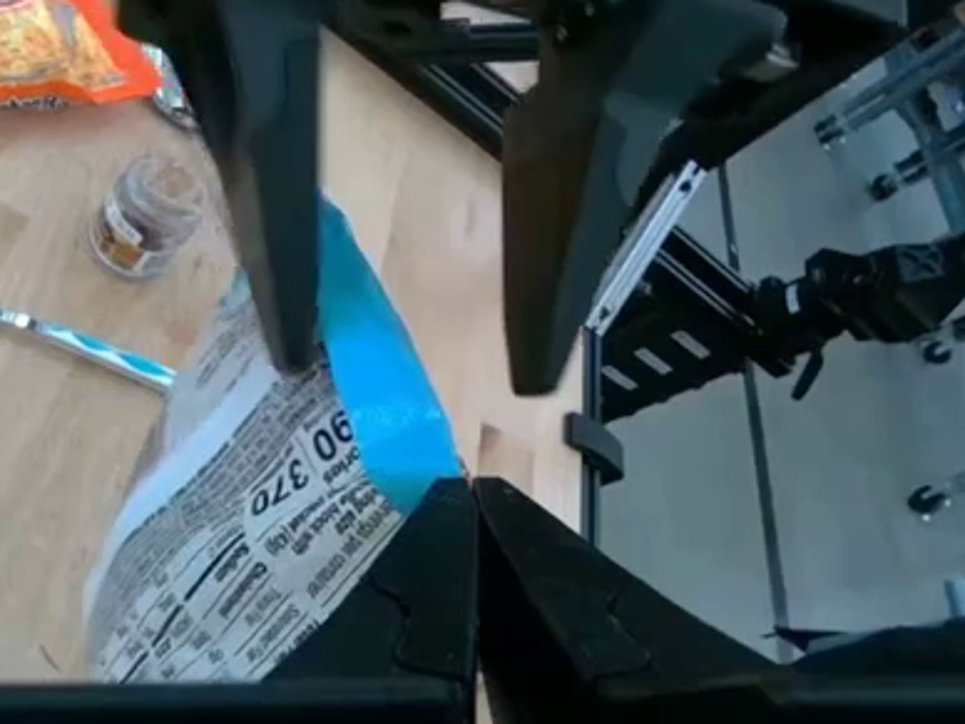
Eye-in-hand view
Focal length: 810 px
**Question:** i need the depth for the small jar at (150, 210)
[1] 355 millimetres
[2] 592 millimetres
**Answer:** [1] 355 millimetres

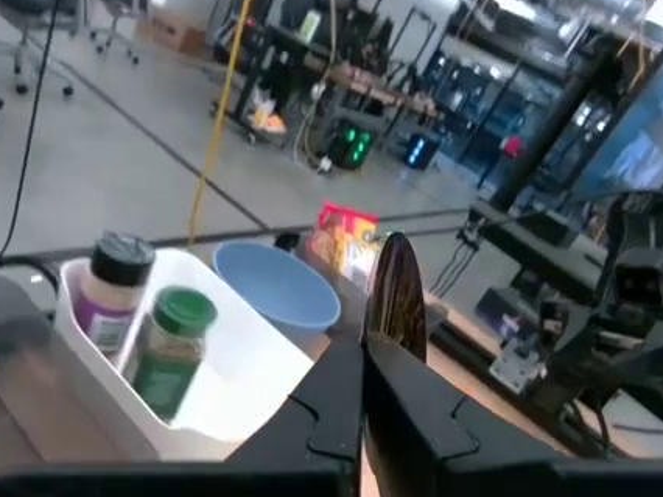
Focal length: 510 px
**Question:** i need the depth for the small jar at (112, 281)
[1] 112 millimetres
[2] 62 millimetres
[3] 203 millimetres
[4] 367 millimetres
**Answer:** [4] 367 millimetres

